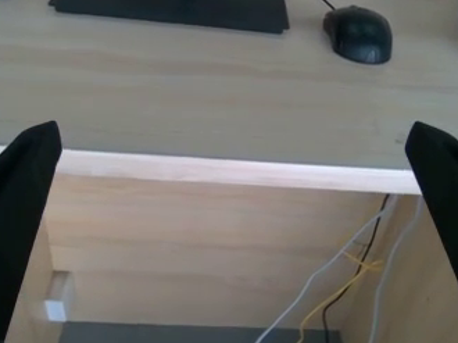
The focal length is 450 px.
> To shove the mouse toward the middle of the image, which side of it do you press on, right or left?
right
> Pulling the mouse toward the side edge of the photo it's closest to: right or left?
right
